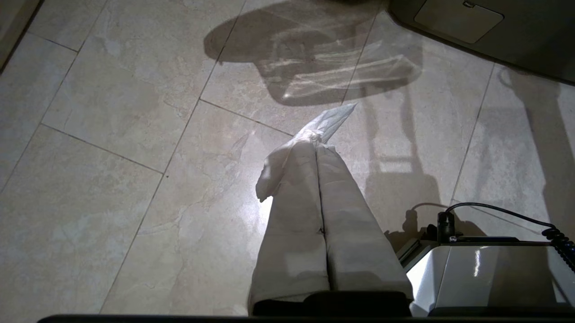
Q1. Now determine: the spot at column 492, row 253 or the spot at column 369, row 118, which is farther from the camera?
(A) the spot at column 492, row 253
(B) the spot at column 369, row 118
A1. B

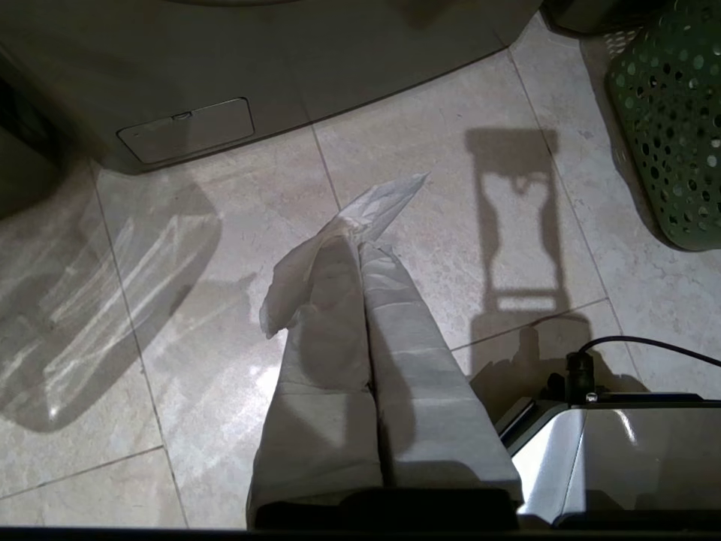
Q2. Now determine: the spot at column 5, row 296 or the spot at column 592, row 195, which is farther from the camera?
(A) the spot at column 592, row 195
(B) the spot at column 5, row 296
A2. A

